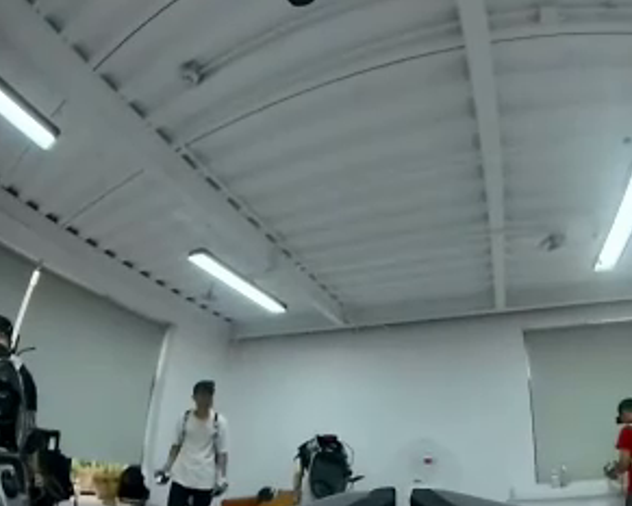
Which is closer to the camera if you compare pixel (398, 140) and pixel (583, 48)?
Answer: pixel (583, 48)
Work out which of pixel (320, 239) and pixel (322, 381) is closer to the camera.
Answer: pixel (320, 239)
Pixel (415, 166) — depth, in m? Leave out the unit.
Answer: 2.10
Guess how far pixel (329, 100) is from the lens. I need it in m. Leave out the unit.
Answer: 1.85
